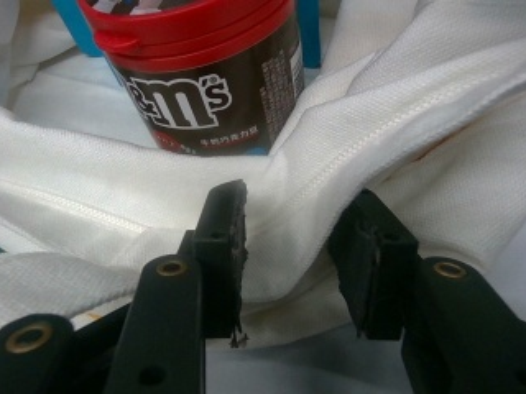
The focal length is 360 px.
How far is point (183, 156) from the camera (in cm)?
11.8
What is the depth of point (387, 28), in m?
0.119
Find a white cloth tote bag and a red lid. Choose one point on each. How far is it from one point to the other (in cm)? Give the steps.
White cloth tote bag: at (416, 123), depth ≈ 7.6 cm
Red lid: at (193, 28), depth ≈ 8.7 cm
Gap across the image ≈ 5.6 cm
Depth gap = 8.7 - 7.6 = 1.1 cm
Total distance = √(gap across the image² + depth gap²) = √(5.6² + 1.1²) = 5.7 cm
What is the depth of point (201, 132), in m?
0.114
